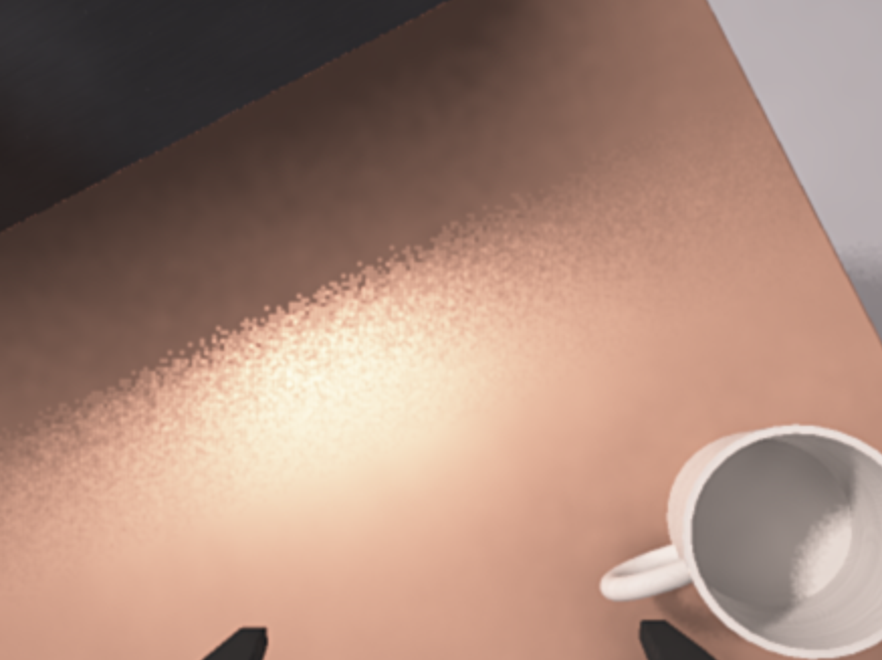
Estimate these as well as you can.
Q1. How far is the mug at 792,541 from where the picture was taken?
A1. 321 mm

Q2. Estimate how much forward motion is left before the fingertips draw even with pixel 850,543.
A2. 162 mm

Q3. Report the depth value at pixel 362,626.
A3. 366 mm

